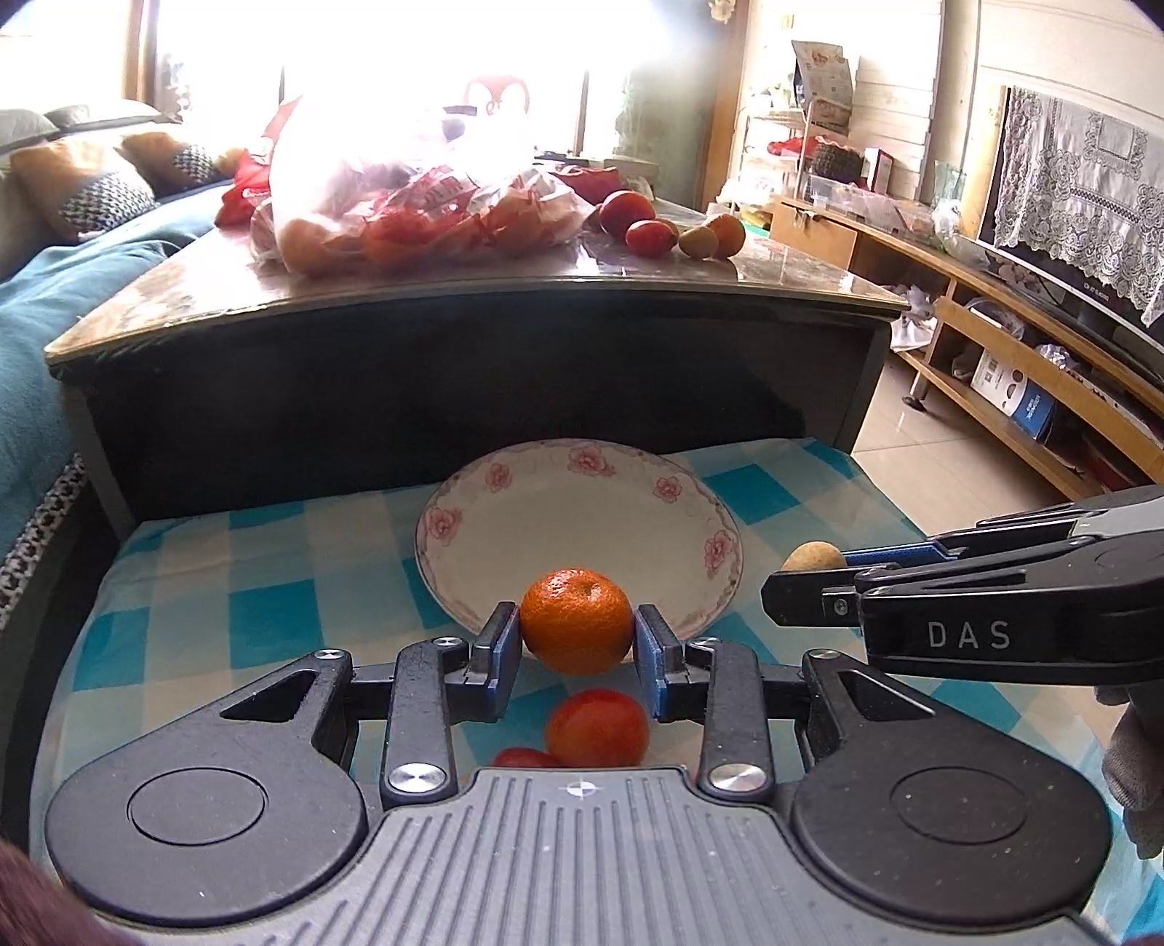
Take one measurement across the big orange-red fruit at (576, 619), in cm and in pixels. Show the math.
True size ≈ 2.9 cm
Opposite edges: (576, 568), (576, 674)
Size in the image = 674 - 568 = 106 px
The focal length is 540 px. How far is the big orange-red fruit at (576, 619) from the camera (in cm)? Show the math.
Depth = focal length · true size / size in the image = 540 · 2.9 / 106 = 14.8 cm
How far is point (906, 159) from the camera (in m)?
1.335
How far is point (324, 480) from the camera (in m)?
0.342
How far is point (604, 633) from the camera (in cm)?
13.9
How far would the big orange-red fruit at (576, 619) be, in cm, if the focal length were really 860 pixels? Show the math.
Depth = focal length · true size / size in the image = 860 · 2.9 / 106 = 23.5 cm
